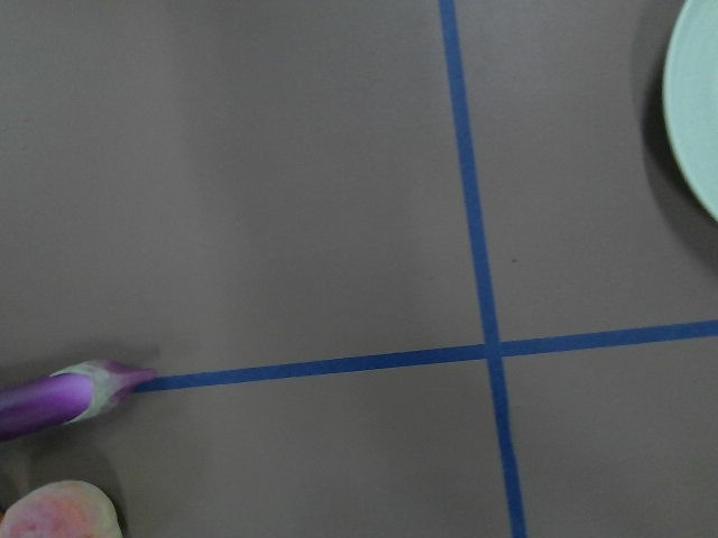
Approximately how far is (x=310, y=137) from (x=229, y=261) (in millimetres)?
105

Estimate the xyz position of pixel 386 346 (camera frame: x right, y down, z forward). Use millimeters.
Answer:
(19, 55, 355)

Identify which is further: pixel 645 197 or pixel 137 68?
pixel 137 68

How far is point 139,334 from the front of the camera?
0.382 metres

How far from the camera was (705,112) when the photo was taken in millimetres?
304

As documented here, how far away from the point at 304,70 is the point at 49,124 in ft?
0.653

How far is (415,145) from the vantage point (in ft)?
1.139

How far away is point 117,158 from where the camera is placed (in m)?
0.380

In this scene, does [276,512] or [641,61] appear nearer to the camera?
[641,61]

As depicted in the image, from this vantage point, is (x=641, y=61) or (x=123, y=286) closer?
(x=641, y=61)

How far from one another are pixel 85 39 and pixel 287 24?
0.506 ft

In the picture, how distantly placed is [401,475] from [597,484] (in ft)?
0.421

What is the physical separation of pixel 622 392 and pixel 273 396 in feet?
0.766

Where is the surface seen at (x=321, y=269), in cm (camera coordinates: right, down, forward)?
(-2.6, 0.2, 36.0)

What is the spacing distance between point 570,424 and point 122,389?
30.3 centimetres

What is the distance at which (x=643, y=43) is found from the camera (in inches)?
12.62

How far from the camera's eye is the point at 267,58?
1.182 feet

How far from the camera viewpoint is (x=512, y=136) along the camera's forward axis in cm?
33.7

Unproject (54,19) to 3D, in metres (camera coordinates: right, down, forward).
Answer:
(-0.227, -0.185, 0.384)

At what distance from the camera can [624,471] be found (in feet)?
1.098

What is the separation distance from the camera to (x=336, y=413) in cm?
36.2
